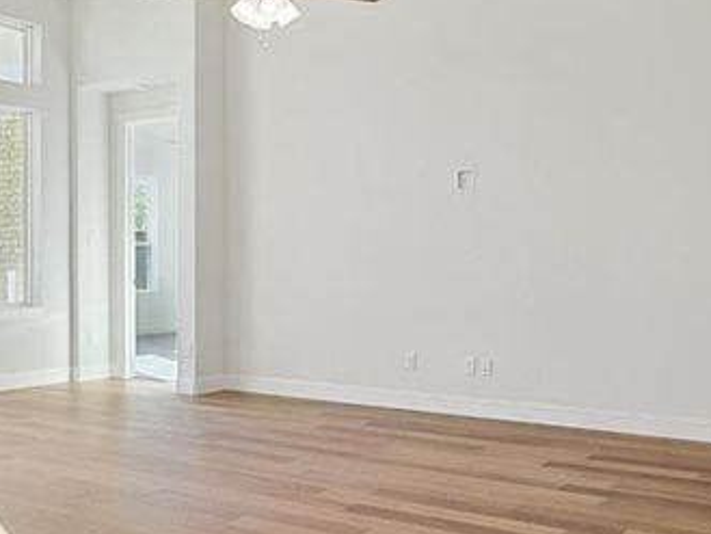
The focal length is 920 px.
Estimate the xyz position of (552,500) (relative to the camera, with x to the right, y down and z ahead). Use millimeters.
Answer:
(894, 1078, 4375)

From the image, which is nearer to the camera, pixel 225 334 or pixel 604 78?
pixel 604 78

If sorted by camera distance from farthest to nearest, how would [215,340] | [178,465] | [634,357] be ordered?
[215,340] > [634,357] > [178,465]

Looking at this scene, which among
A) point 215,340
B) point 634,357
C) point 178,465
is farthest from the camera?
point 215,340

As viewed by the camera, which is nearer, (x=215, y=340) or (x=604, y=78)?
(x=604, y=78)

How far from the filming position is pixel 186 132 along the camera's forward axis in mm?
7454

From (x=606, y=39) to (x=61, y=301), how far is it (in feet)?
16.6

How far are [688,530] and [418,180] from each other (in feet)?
11.3

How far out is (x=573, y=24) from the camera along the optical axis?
6.12m

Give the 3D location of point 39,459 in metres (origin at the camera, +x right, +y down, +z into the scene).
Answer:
(-1.77, 1.07, 5.02)

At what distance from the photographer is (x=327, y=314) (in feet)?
23.7

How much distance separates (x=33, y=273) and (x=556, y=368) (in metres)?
4.54

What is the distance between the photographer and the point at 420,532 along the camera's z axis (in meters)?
3.83

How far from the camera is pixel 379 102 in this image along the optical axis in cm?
693

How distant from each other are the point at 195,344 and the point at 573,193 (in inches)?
127

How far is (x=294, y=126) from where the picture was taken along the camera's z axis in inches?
290

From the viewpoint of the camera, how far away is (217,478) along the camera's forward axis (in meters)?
4.68

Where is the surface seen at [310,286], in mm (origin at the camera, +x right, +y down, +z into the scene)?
(-379, 152, 7305)

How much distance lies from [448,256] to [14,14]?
4277 mm

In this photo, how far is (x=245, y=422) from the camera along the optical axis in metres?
6.23

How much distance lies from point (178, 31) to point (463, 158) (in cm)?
270

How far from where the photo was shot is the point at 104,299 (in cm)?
848

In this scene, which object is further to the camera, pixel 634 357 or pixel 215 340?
pixel 215 340
